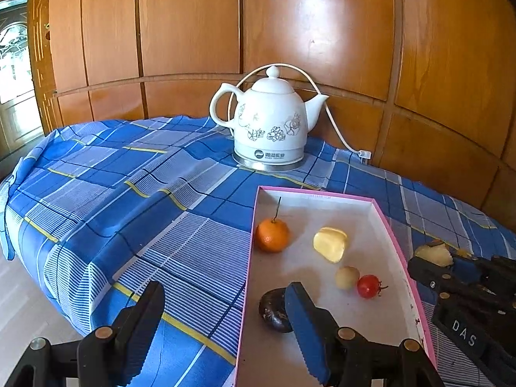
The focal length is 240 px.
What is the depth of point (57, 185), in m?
0.44
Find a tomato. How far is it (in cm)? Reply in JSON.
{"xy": [368, 285], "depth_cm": 21.0}
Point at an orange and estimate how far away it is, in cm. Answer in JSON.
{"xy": [272, 234], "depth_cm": 26.5}
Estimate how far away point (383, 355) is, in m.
0.06
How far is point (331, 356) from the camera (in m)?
0.07
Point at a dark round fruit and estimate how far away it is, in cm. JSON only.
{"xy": [272, 308], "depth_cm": 19.5}
